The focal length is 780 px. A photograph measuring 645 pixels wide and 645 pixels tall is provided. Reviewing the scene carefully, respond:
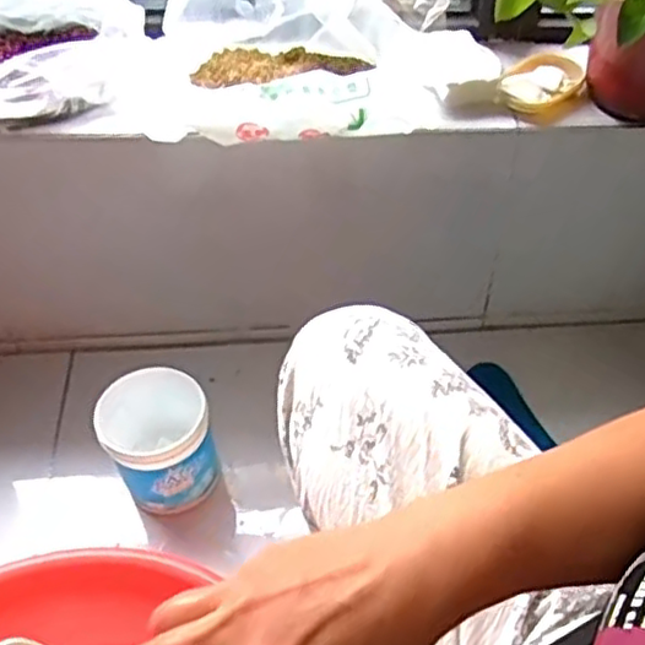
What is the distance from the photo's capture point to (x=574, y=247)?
950 millimetres

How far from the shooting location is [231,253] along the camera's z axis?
101.9cm

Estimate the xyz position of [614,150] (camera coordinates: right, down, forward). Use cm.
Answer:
(32.2, -19.0, 82.4)

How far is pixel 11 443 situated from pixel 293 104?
0.569m

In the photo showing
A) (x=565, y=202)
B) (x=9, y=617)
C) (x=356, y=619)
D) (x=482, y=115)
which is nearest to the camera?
(x=356, y=619)

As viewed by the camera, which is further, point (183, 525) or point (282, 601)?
point (183, 525)

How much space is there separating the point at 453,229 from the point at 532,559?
65.7 centimetres

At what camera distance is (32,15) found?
0.884 metres

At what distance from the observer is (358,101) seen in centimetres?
74.2

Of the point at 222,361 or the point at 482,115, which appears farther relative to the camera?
the point at 222,361

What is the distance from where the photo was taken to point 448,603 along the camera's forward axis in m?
0.312

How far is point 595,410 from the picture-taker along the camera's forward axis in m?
1.080

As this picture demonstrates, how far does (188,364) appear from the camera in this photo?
1005 mm

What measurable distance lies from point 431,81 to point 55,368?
0.587 metres

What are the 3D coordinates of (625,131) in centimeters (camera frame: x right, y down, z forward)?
(32.3, -20.3, 79.5)

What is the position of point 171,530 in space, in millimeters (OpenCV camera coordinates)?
(-164, 231, 885)

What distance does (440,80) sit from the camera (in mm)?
831

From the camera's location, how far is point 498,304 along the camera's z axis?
3.353 ft

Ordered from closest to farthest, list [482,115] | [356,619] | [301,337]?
[356,619] < [301,337] < [482,115]

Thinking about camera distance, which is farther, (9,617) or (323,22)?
(323,22)

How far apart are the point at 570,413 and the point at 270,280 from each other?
0.467 metres

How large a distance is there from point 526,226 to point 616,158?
5.48 inches

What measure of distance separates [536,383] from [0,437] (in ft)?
2.292
